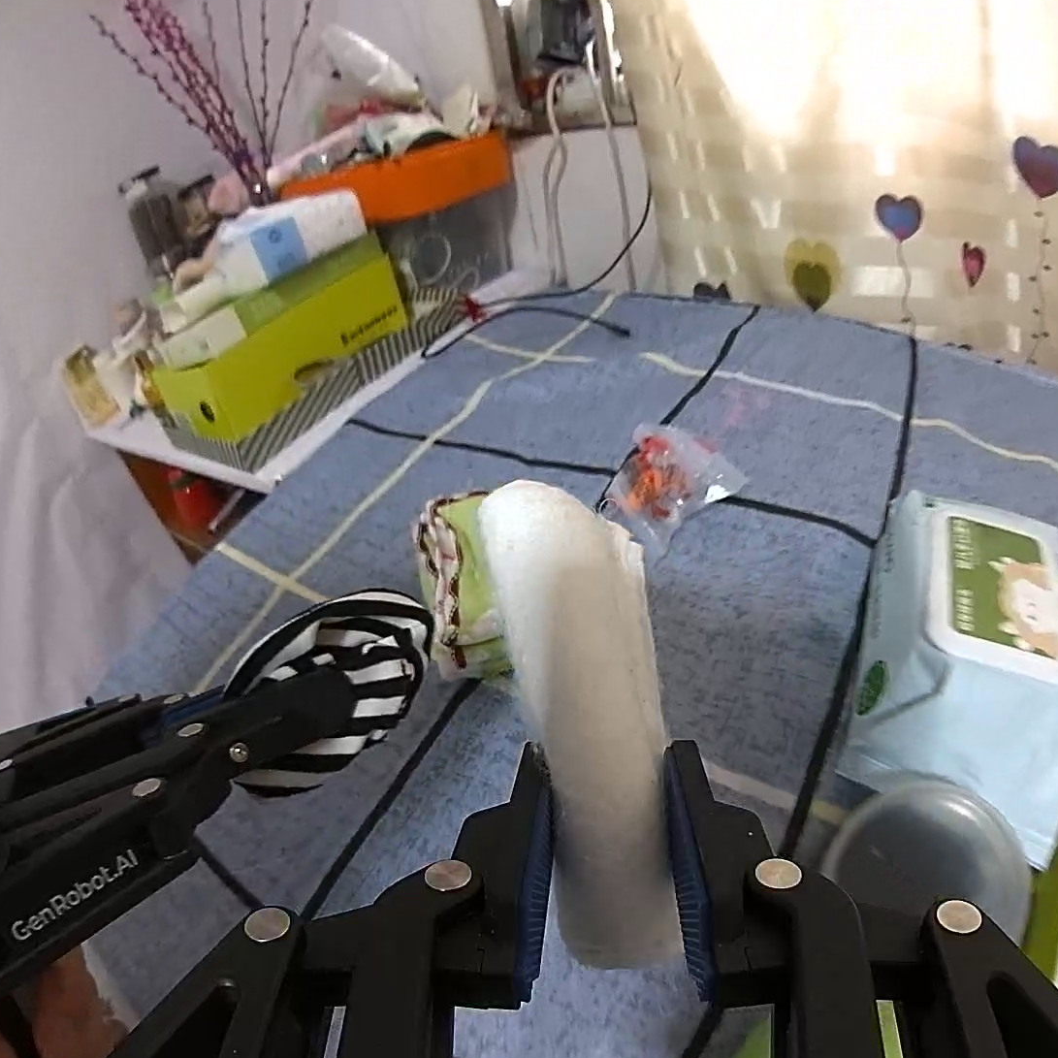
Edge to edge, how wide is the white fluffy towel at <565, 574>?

About 0.026 metres.

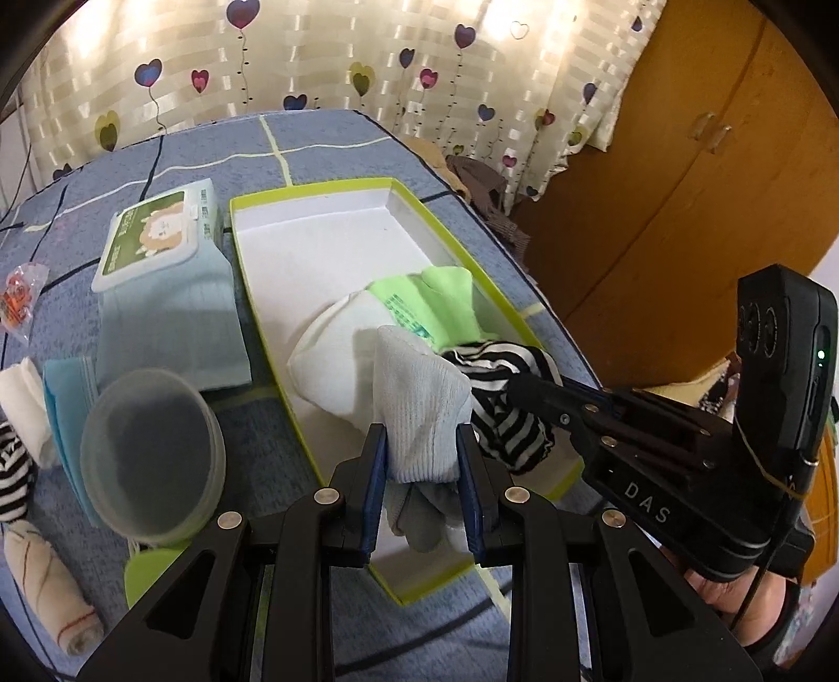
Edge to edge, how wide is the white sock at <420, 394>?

About 0.038 metres.

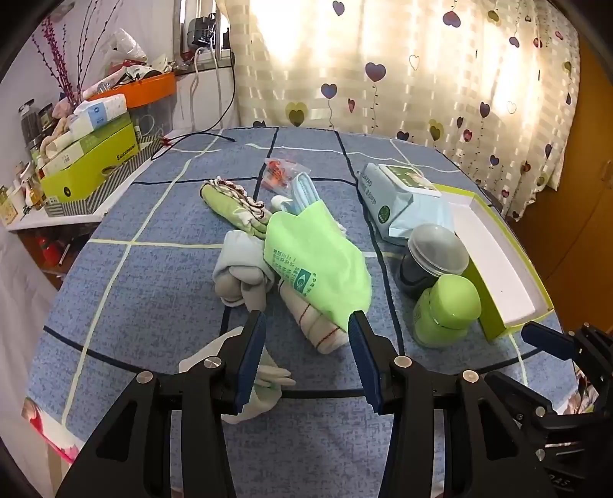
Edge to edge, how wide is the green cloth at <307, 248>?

About 0.056 metres.

